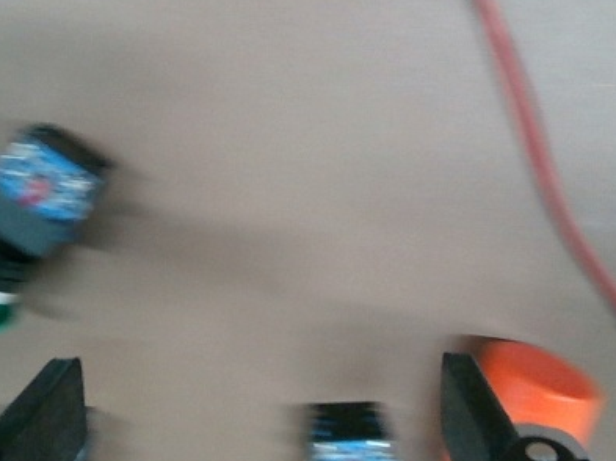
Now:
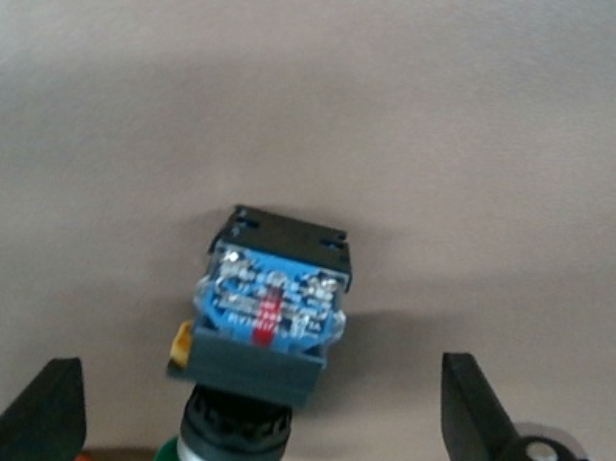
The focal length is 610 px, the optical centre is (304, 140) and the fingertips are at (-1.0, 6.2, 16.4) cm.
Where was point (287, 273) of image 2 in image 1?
[63, 167]
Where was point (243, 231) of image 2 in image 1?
[42, 134]
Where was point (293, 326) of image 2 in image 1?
[55, 202]
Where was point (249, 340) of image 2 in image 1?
[20, 201]
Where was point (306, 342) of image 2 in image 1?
[61, 215]
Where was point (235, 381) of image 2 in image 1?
out of view
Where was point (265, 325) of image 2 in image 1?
[34, 195]
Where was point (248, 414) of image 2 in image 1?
[1, 252]
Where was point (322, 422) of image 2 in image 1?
[54, 288]
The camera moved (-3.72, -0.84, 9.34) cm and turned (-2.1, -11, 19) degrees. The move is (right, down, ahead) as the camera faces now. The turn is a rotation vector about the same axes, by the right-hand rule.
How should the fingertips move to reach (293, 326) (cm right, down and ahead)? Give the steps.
Match in image 1: (55, 202)
Lens distortion: small
With the camera's turn undone = (55, 202) rotated by (2.1, 11, -19) degrees = (210, 232)
Parallax in y = 232 - 326 = -94 px
Pixels from centre = 232 - 140 = 92 px
Depth = (focal length * move down - pixels from centre * move ahead) / parallax = (610 * (-0.84) - 92 * 9.34) / (-94) = (-512.4 - 859.28) / (-94) = -1371.68 / (-94) = 14.6 cm
Right of the camera = (x - centre x) * depth / focal length = (293 - 304) * 14.6 / 610 = -0.3 cm
Down from the camera = (y - centre y) * depth / focal length = (326 - 140) * 14.6 / 610 = 4.5 cm
From the fingertips = (right, down, depth) - fingertips = (-0.3, 4.5, 14.6) - (-1.0, 6.2, 16.4) = (0.7, -1.7, -1.8) cm
If I closed now, would that point be between the fingertips? no
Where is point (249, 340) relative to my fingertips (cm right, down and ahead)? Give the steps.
Match in image 1: (20, 201)
Lens distortion: small
With the camera's turn undone = (20, 201) rotated by (2.1, 11, -19) degrees = (180, 240)
Parallax in y = 240 - 340 = -100 px
Pixels from centre = 240 - 140 = 100 px
Depth = (focal length * move down - pixels from centre * move ahead) / parallax = (610 * (-0.84) - 100 * 9.34) / (-100) = (-512.4 - 934) / (-100) = -1446.4 / (-100) = 14.5 cm
Right of the camera = (x - centre x) * depth / focal length = (249 - 304) * 14.5 / 610 = -1.3 cm
Down from the camera = (y - centre y) * depth / focal length = (340 - 140) * 14.5 / 610 = 4.8 cm
From the fingertips = (right, down, depth) - fingertips = (-1.3, 4.8, 14.5) - (-1.0, 6.2, 16.4) = (-0.3, -1.4, -1.9) cm
If I closed now, would that point be between the fingertips? maybe
